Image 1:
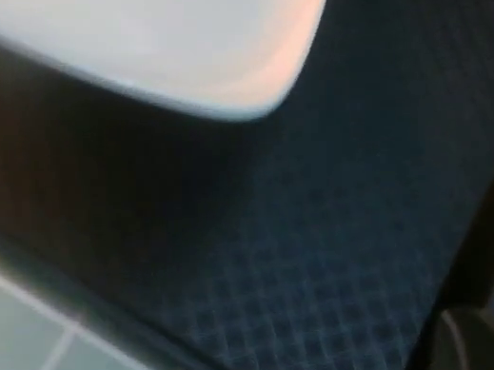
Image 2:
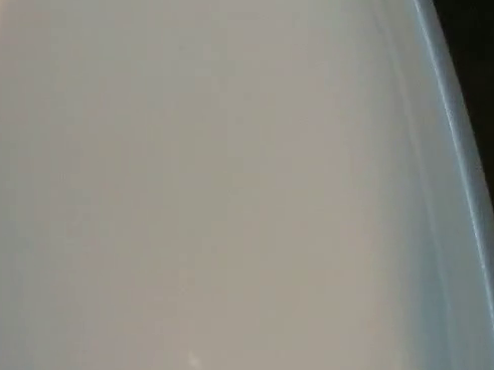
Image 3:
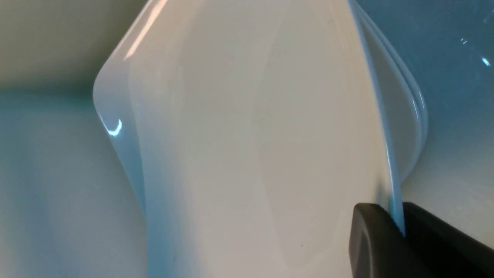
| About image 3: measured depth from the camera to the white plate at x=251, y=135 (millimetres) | 236 |
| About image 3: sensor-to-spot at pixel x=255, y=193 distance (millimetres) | 235 |
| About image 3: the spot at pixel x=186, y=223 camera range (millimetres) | 266 |
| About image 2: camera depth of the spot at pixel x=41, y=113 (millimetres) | 243 |
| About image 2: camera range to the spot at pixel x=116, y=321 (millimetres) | 226 |
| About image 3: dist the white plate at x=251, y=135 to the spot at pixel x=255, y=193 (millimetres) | 39 |
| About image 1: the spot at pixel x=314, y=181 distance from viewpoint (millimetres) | 393 |
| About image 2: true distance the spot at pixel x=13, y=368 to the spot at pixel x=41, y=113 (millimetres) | 72 |
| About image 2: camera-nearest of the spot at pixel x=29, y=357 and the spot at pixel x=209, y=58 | spot at pixel x=209, y=58 |
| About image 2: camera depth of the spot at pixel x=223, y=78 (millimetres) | 204 |
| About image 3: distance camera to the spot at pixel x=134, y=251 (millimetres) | 285 |
